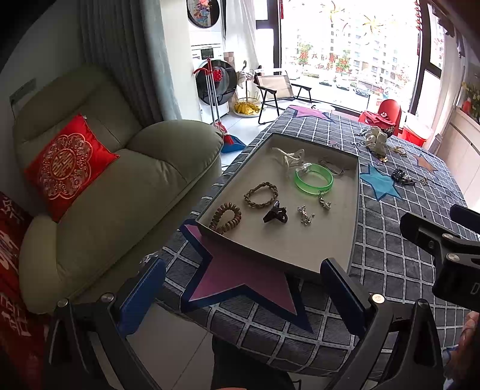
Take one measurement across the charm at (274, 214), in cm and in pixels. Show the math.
True span ≈ 3.0 cm
Endpoints: (269, 210), (285, 222)
Span in the image = √((285 − 269)² + (222 − 210)²) = 20 px
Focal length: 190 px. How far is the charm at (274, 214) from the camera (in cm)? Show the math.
Depth = focal length × true span / span in the image = 190 × 3.0 / 20 = 28.5 cm
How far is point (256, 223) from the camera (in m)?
0.278
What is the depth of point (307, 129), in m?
0.498
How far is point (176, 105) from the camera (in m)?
0.851
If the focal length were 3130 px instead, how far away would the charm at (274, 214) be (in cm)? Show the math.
Depth = focal length × true span / span in the image = 3130 × 3.0 / 20 = 469.5 cm
